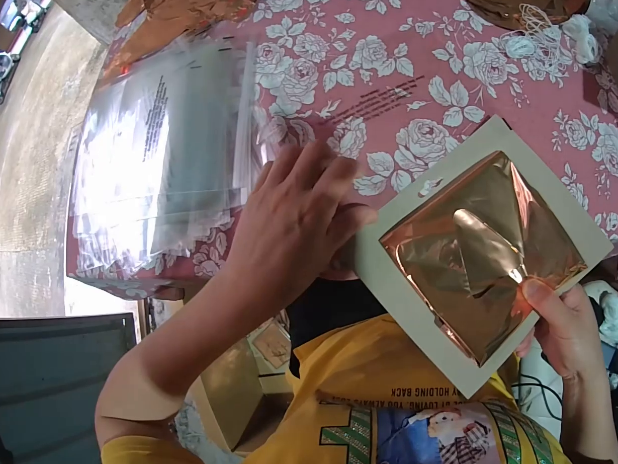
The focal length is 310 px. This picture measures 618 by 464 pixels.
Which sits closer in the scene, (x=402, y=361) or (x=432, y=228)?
(x=432, y=228)

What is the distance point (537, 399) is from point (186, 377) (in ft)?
2.17

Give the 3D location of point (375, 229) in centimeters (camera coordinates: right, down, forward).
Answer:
(5.6, -0.2, 25.4)

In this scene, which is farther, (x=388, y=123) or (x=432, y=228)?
(x=388, y=123)

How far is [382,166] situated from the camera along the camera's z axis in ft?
0.86

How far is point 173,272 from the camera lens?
0.30 meters

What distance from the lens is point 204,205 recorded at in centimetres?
29.4

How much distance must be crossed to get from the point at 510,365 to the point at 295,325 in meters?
0.39

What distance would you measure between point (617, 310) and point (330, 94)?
2.277 ft

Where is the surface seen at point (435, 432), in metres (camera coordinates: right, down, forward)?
(0.082, 0.146, 0.174)

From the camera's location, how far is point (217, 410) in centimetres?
79.3

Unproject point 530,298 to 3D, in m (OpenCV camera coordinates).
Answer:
(0.179, 0.058, 0.202)

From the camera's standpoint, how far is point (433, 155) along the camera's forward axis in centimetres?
25.2

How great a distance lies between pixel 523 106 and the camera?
23.4cm

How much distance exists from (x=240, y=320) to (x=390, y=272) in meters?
0.12

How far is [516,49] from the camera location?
0.762ft

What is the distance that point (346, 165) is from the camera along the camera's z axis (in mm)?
219

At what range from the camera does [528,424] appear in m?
0.16

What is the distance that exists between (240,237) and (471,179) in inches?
7.47

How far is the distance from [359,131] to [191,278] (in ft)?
0.72
